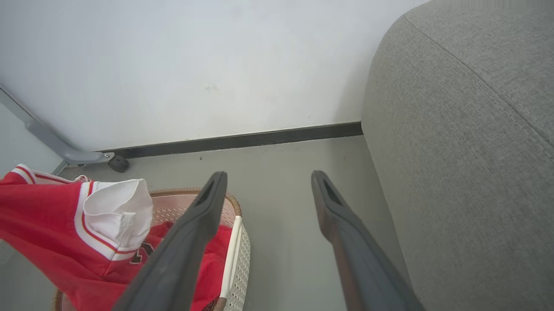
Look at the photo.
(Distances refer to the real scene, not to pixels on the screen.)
Q: Work out how far the point at x=168, y=90 is from the point at x=127, y=113.
A: 17.7cm
Q: Work out how far the point at x=421, y=269 is from the point at x=109, y=291.
A: 36.1cm
Q: Work out how far the point at x=464, y=17 is from the point at x=244, y=49.
A: 36.7cm
Q: Distance of the point at x=421, y=269 from the lens?
A: 22.9cm
Q: Judge whether the point at x=410, y=88 lies more than 49cm away from the camera. Return a boolean.
A: false
Q: What distance separates the point at x=168, y=90 from the camera?
A: 53.3cm
Q: The point at x=464, y=17 is how far from the camera?
A: 21.5cm
Q: What's the camera depth reading for the point at x=244, y=49?
A: 44.3cm
